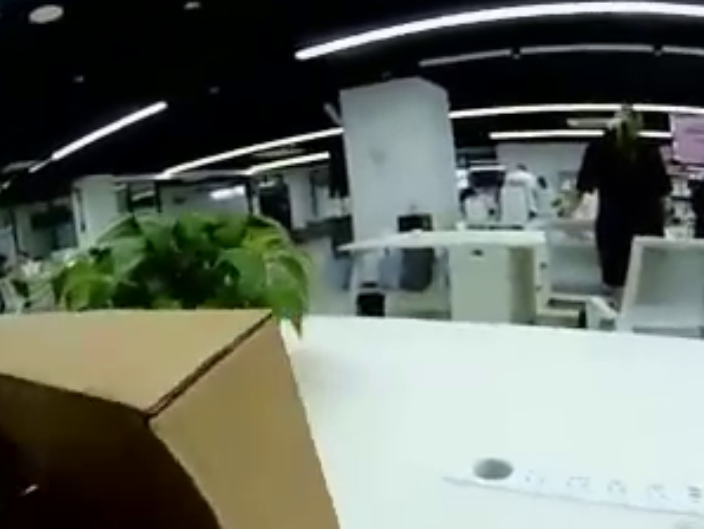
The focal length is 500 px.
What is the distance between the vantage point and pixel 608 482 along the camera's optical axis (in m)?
0.404

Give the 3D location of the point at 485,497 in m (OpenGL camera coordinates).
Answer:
(0.128, -0.206, -0.411)

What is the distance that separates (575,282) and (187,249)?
2760mm

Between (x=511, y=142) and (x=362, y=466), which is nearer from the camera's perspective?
(x=362, y=466)

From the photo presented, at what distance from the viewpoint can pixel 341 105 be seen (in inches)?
231.95

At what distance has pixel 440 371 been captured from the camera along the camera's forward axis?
761mm

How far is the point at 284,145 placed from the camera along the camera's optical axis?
5.997 meters

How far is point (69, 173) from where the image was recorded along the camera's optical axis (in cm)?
555.5

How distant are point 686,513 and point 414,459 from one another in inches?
11.37

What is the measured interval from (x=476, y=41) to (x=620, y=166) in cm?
309.4

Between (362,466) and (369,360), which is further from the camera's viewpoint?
(369,360)

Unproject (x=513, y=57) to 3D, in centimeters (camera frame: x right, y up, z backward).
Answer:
(182.5, 237.4, -509.3)

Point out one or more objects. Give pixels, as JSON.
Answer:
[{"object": "brown cardboard box", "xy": [119, 492]}]

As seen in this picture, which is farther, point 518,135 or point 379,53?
point 518,135

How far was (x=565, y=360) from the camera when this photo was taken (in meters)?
0.766

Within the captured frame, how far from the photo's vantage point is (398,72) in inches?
220.80

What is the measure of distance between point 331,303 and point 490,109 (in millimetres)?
3334

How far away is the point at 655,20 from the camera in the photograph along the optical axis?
3841mm
